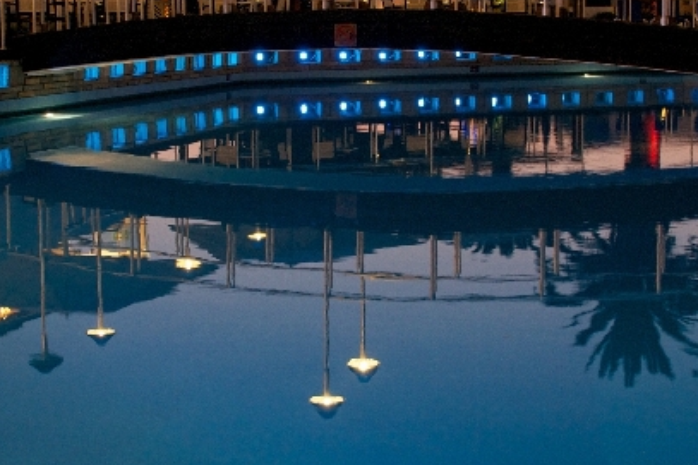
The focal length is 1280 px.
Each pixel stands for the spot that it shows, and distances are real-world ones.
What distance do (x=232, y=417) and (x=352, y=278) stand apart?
10.1 feet

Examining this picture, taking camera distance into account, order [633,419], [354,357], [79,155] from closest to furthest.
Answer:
[633,419]
[354,357]
[79,155]

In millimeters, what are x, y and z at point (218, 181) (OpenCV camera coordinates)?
(-1321, -523, 12873)

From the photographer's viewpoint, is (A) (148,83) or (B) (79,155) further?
(A) (148,83)

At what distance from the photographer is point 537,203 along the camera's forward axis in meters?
11.6

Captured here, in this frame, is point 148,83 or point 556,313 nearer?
point 556,313

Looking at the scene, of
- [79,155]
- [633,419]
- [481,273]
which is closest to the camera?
[633,419]

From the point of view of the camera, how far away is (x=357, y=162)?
574 inches

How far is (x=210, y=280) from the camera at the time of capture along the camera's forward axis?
8.08 metres

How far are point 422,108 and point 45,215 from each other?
489 inches

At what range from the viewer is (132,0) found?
2159 centimetres

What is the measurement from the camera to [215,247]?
919cm

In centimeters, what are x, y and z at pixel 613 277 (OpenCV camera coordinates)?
(168, 28, 823)

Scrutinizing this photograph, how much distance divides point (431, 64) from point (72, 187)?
66.3 feet

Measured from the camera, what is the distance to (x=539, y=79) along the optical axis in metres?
30.4

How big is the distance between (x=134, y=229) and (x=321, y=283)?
8.02ft

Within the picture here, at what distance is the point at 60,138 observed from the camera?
16525 mm

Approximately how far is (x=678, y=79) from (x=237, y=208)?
962 inches

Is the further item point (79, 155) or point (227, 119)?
point (227, 119)

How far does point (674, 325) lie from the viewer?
6.86 meters

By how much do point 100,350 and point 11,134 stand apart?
36.9ft

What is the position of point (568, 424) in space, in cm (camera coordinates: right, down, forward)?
(87, 76, 513)

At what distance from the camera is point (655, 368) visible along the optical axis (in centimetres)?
601
